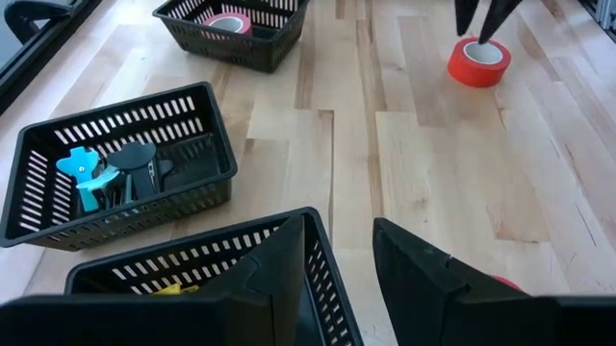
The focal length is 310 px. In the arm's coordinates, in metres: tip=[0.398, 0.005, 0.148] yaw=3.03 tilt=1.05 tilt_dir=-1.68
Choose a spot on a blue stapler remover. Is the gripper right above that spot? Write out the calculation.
Blue stapler remover: pixel (89, 175)
Spot straight below the gripper: (329, 320)
Error right in the image ≈ -0.190 m
Error up in the image ≈ 0.106 m
Image right, in the arm's axes = (cos(yaw), sin(yaw)) = (cos(3.03), sin(3.03)) = (-0.994, 0.111)
Image up, in the arm's axes = (-sin(yaw), cos(yaw)) = (-0.111, -0.994)
Move = error right * image right + error up * image up = -0.190 * (-0.994, 0.111) + 0.106 * (-0.111, -0.994) = (0.177, -0.126) m
New position = tip + move = (0.398, 0.005) + (0.177, -0.126) = (0.575, -0.121) m
Length of the move = sqrt(0.177^2 + (-0.126)^2) = 0.217 m
Lined up (within 0.02 m)? 0.217 >= 0.02, so no
